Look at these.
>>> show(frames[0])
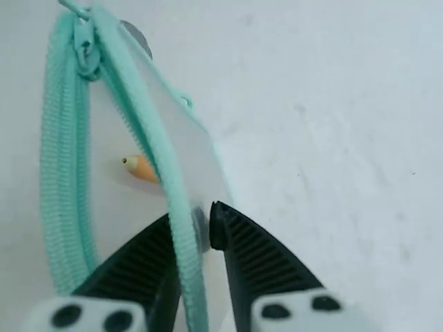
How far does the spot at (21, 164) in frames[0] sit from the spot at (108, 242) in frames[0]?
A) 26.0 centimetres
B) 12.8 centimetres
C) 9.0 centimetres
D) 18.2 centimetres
B

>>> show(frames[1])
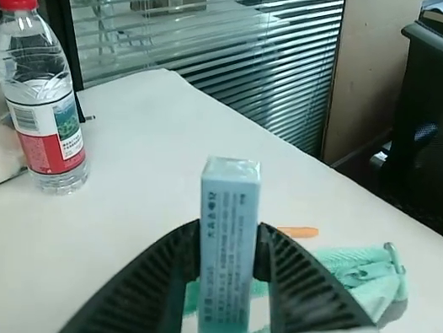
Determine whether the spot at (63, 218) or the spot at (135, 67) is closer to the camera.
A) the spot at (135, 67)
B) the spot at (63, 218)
B

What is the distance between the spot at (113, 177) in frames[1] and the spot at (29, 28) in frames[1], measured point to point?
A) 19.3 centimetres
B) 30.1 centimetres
A

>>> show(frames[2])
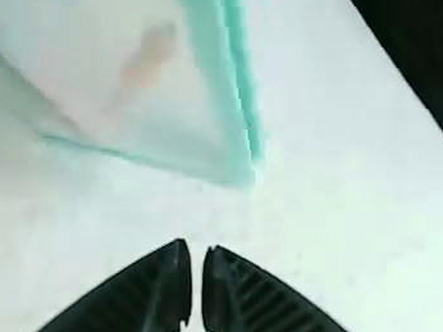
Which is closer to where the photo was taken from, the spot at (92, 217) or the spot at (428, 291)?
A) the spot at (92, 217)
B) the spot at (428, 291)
A

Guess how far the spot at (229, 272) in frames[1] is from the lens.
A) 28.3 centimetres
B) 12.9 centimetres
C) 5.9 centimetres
B

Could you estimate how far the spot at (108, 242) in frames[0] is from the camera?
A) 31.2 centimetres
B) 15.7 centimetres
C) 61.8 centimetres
A

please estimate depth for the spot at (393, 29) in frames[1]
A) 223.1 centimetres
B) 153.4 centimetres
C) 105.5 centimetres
C

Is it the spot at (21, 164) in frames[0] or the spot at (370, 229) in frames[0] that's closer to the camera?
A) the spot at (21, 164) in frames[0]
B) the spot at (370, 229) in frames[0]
B

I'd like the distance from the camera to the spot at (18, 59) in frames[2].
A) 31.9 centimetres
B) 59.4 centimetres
A

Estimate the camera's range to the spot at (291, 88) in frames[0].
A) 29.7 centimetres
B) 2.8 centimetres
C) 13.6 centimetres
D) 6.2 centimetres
A

